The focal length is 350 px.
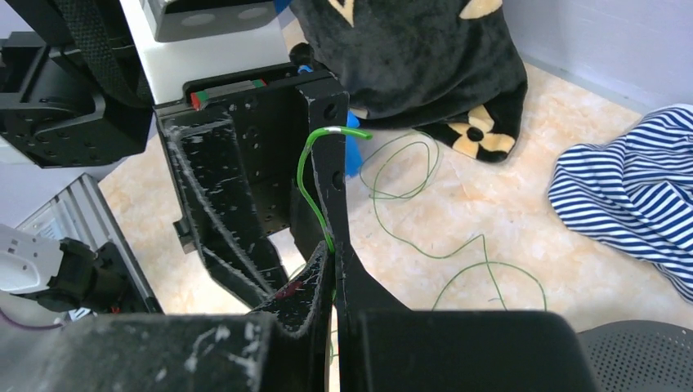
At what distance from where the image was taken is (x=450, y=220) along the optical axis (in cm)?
49.7

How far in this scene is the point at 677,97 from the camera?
481 mm

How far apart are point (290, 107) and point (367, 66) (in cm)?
38.0

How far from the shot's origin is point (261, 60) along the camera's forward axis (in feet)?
0.493

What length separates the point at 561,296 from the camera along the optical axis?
1.379 feet

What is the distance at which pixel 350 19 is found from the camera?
0.447 meters

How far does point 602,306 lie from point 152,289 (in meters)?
0.639

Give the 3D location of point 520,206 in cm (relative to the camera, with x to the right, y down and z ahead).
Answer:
(23.8, 1.1, 48.0)

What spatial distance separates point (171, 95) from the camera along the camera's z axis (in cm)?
13.9

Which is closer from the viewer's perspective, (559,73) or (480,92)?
(480,92)

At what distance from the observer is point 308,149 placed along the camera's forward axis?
0.154 meters

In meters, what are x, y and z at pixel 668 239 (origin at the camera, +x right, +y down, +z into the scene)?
(0.350, 0.045, 0.380)

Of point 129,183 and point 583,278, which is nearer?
point 583,278

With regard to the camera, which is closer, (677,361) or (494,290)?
(677,361)

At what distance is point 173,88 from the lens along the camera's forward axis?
0.139 m

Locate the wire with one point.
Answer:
(300, 170)

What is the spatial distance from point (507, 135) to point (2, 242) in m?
0.652
